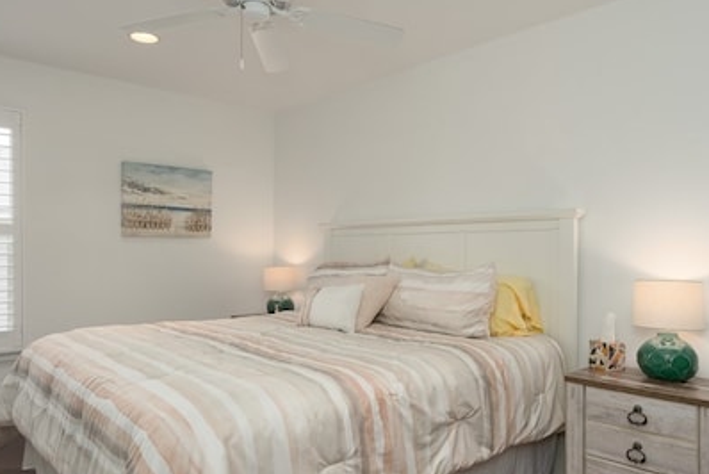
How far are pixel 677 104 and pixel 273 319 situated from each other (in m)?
2.55

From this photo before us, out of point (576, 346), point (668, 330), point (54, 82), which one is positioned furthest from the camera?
point (54, 82)

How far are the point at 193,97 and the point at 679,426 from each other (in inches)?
160

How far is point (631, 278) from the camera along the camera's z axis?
2.61 m

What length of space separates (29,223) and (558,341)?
3.48 meters

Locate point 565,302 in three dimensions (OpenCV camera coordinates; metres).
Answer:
(1.12, 0.35, 2.77)

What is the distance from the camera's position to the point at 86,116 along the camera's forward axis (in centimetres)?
399

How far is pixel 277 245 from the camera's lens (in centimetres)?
500

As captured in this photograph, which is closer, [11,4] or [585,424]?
[585,424]

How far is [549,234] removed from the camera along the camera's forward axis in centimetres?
288

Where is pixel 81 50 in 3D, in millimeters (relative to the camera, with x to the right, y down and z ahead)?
(-1721, -1169, 3508)

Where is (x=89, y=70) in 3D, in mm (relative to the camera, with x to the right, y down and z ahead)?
(-1851, -1162, 3892)

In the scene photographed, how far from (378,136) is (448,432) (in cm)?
248

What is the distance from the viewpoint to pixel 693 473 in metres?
2.00

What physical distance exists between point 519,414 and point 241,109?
11.8ft

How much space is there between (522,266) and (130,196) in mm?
2941

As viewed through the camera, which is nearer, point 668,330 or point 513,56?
point 668,330

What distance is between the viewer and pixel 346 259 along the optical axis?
13.7ft

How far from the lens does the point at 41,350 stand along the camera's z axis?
2.57m

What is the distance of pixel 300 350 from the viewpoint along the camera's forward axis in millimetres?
2385

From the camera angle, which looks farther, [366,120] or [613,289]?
[366,120]

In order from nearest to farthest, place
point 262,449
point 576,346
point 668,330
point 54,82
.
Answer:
point 262,449 < point 668,330 < point 576,346 < point 54,82

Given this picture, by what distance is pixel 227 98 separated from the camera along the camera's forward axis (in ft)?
15.1
